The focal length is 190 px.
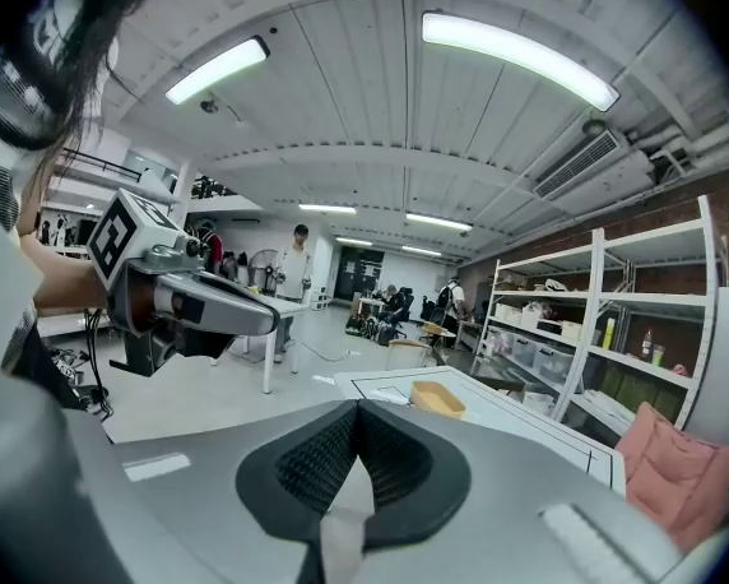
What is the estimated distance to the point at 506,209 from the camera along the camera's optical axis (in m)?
2.87

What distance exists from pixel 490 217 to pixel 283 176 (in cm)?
408.7

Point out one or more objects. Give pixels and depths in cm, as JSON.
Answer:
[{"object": "container", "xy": [439, 398], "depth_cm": 55.6}, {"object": "table", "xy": [524, 420], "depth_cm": 45.7}]

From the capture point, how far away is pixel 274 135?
84.27 inches

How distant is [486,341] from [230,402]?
11.492 ft

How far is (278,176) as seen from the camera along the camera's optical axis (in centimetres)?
324.3

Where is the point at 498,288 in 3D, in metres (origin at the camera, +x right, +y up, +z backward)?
(2.280, 0.077, -2.912)

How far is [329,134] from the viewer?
2.10m

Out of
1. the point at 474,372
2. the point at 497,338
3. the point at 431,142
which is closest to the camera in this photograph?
the point at 474,372

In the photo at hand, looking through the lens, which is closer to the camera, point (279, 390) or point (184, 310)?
point (184, 310)

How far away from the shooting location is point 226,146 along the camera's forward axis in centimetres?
227.4

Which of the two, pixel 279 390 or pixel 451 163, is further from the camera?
pixel 451 163

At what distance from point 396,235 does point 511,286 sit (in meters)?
3.58

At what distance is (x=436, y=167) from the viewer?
7.043 ft

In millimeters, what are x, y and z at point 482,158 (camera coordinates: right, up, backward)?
(1460, 1665, -1940)

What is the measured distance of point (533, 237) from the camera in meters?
2.83

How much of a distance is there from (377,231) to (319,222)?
1.76 m

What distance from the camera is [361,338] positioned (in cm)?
384.6
